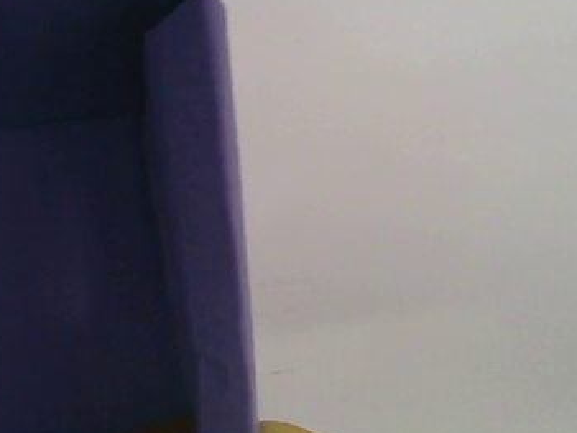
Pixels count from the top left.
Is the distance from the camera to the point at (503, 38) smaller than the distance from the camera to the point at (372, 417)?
no

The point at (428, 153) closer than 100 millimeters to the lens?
no

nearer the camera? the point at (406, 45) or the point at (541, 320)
the point at (541, 320)

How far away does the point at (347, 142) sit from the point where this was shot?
264 millimeters

